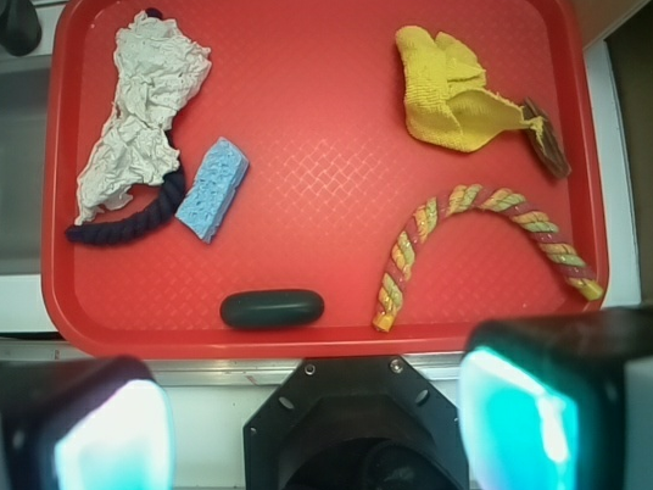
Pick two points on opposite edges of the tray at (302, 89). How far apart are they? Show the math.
Physical size ≈ 40.8 cm
Edges: (47, 162), (595, 152)
Size in pixels = sqrt((595 - 47)^2 + (162 - 152)^2) = 548 px
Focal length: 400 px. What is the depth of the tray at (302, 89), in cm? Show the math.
Distance = focal length * physical size / size in pixels = 400 * 40.8 / 548 = 29.8 cm
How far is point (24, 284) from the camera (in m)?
0.291
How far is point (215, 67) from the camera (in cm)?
30.8
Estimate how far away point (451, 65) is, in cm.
27.3
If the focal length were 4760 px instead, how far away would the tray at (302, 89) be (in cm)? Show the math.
Distance = focal length * physical size / size in pixels = 4760 * 40.8 / 548 = 354.4 cm
